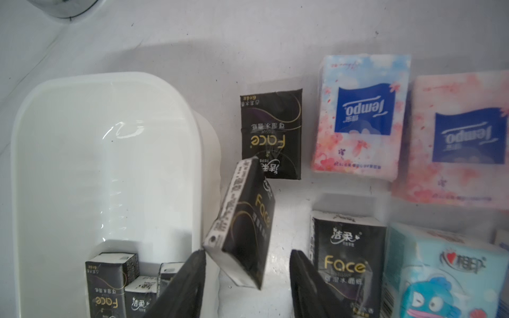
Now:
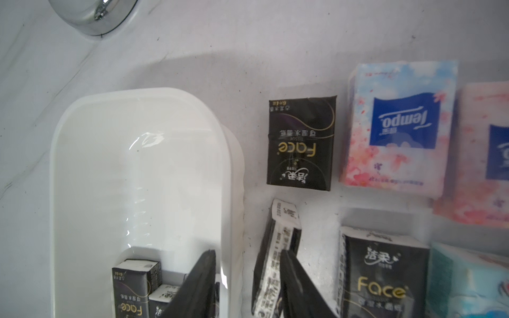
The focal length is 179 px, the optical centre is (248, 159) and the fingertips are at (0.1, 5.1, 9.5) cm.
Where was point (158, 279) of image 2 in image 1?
[135, 270]
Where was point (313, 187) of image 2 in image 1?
[285, 177]
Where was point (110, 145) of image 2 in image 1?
[81, 134]
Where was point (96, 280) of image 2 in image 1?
[68, 276]
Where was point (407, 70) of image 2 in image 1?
[368, 62]
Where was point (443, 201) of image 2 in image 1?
[398, 184]
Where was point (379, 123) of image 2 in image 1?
[343, 111]
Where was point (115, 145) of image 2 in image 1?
[87, 134]
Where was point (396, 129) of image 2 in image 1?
[358, 117]
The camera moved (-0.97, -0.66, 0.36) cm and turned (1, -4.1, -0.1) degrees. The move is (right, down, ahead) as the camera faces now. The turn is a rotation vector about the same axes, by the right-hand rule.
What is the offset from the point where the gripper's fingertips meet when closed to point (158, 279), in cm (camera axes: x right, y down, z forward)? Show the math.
Match in image 1: (135, 270)
Lens distortion: small, but non-square pixels can throw off triangulation
Depth by eye ~ 18.4 cm
Right of the camera ~ -9.3 cm
Down from the camera ~ 11.6 cm
From the fingertips = (right, down, depth) - fingertips = (-9.3, 11.6, 18.4) - (0.1, 5.1, 9.5) = (-9.4, 6.5, 8.9) cm
Between the fingers? no
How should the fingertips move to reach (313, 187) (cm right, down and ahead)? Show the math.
Match in image 1: (285, 177)
Lens distortion: small, but non-square pixels can throw off triangulation
Depth by eye ~ 12.7 cm
Right of the camera = (x - centre x) * depth / focal length = (313 - 248) * 12.7 / 179 = 4.6 cm
Down from the camera = (y - centre y) * depth / focal length = (187 - 159) * 12.7 / 179 = 2.0 cm
From the fingertips = (right, down, depth) - fingertips = (4.6, 2.0, 12.7) - (0.1, 5.1, 9.5) = (4.5, -3.1, 3.2) cm
Between the fingers? no
